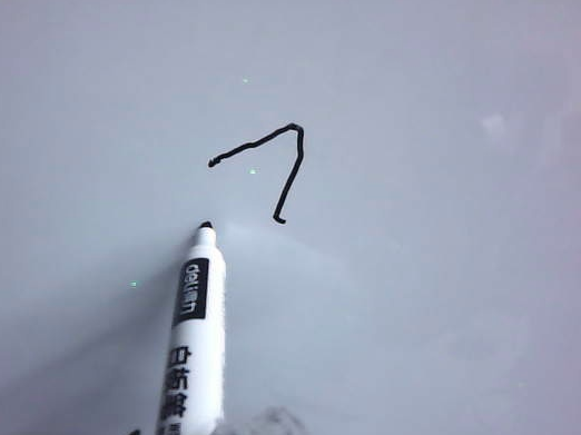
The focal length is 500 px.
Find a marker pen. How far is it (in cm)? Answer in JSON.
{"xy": [191, 399], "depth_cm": 10.8}
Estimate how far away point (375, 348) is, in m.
0.17
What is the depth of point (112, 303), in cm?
19.7
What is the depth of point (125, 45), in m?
0.18
